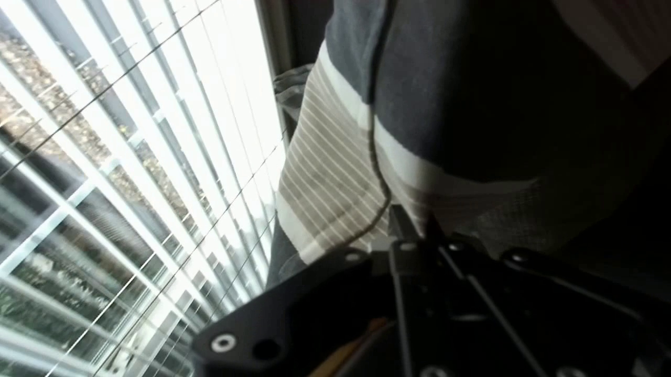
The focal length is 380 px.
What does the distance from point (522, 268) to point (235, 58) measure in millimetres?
686

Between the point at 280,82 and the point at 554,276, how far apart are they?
0.707 meters

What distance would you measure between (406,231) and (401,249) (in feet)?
0.060

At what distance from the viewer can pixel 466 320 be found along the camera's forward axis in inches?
3.82

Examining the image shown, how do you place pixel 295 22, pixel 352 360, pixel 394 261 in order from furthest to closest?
pixel 295 22 > pixel 394 261 > pixel 352 360

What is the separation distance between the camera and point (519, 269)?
116mm

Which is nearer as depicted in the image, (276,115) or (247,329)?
(247,329)

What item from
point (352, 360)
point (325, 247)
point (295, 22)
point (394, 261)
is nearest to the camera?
point (352, 360)

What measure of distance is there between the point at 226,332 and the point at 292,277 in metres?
0.027

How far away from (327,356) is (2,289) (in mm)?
510

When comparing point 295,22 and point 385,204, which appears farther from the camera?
point 295,22

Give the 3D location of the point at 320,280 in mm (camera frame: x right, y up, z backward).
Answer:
(-5, -25, -108)

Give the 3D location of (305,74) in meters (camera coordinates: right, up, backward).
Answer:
(-0.061, 0.219, -0.723)

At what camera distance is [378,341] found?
89mm

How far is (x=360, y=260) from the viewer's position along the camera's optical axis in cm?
11.9

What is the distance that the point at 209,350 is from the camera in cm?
8.3

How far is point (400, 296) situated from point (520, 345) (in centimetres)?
2.8

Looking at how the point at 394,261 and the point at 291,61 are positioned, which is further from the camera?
the point at 291,61

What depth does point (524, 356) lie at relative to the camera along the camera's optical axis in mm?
76

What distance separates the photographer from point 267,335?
0.088 meters

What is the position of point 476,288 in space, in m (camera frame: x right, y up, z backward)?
(0.036, -0.026, -0.100)

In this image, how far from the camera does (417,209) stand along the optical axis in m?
0.148

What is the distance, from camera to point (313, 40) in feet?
2.149
